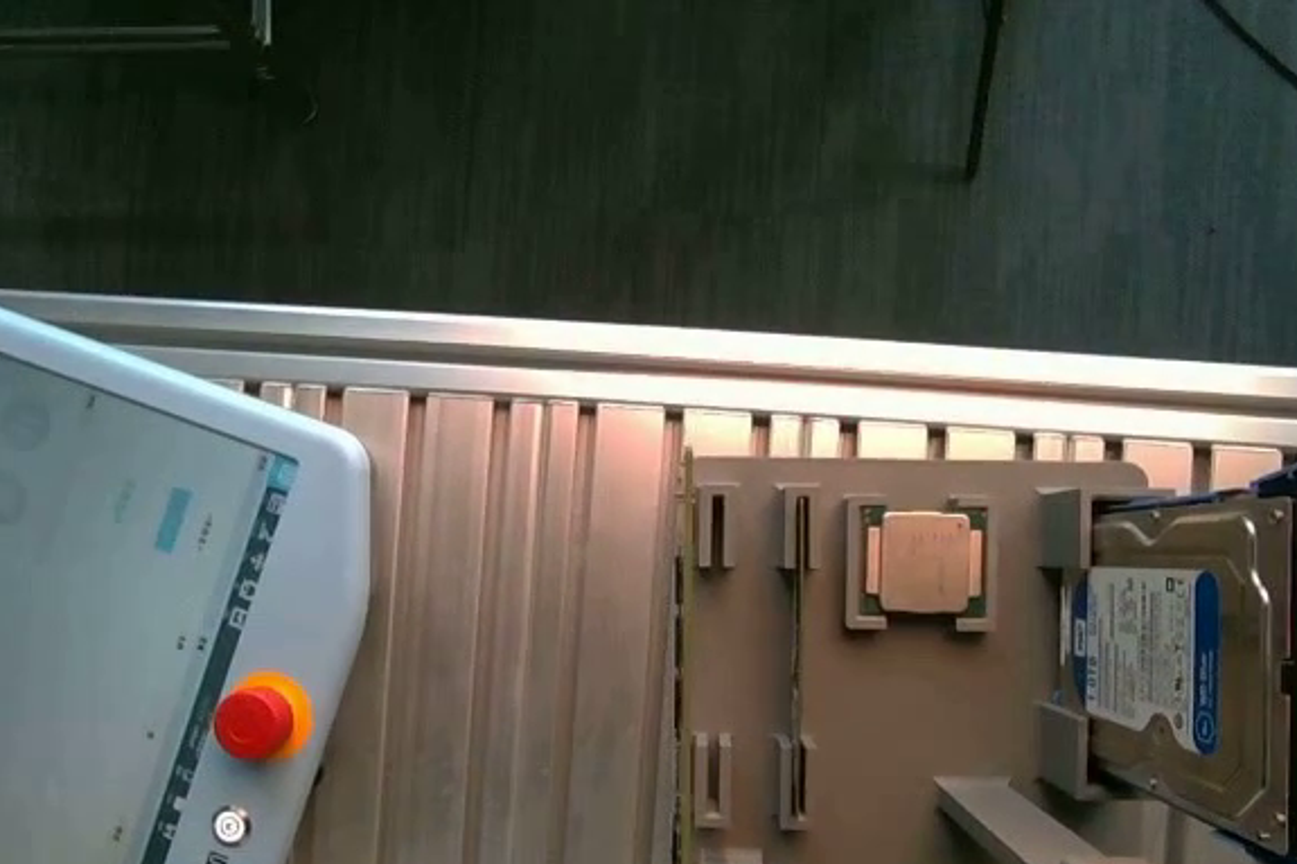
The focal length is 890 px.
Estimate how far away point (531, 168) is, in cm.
124.3
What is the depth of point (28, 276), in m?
1.256
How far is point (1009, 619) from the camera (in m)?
0.391
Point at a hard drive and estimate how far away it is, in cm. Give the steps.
Pixel: (1214, 671)
Edges: (1213, 497), (1213, 824)
Size in pixels = 824 - 497 = 327 px
Actual size ≈ 10.2 cm
Distance from the camera = focal length · actual size / size in pixels = 890 · 10.2 / 327 = 27.8 cm
